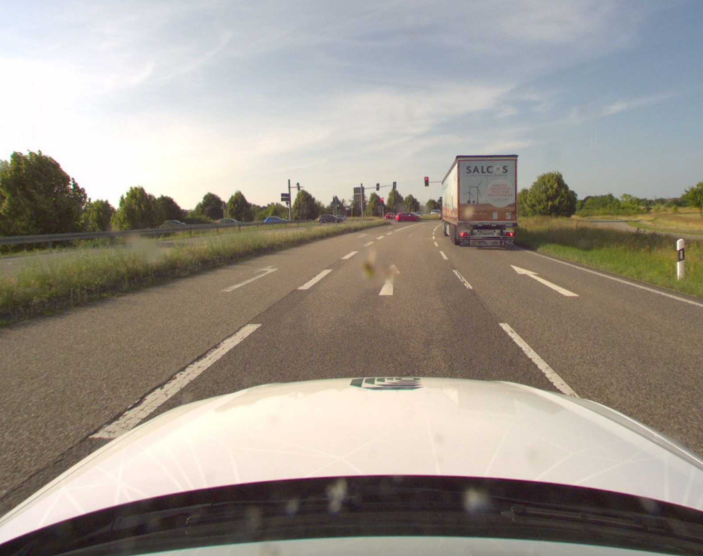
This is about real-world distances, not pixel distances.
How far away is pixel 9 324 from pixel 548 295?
8.69 meters

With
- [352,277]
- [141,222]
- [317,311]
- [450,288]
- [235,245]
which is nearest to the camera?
[317,311]

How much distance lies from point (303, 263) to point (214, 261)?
8.82ft

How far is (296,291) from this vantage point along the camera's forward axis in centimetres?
895

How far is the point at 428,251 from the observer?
18.0m

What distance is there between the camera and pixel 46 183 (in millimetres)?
24292

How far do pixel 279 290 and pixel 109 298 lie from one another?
312 cm

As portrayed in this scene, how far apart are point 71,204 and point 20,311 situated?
20.8 metres

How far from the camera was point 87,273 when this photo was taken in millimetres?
9232

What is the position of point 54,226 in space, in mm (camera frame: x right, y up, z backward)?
(-16163, 2868, -24409)

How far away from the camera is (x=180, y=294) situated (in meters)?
8.72

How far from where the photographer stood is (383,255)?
16.1 m

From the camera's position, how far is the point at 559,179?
5690cm

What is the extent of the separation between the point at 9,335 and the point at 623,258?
15017 mm

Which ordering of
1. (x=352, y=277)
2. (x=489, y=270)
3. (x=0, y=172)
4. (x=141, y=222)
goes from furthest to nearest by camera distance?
(x=141, y=222), (x=0, y=172), (x=489, y=270), (x=352, y=277)

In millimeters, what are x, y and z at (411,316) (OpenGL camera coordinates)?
(925, -565, -6605)

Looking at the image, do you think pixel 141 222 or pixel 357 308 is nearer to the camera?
pixel 357 308

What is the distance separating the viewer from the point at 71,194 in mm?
25035

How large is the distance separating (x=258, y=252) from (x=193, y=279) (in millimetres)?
6353

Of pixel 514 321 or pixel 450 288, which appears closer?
pixel 514 321

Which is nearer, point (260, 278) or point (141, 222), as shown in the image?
point (260, 278)

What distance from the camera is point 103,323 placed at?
666cm

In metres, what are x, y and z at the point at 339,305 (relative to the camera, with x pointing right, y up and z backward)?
(-0.19, -0.44, -7.63)
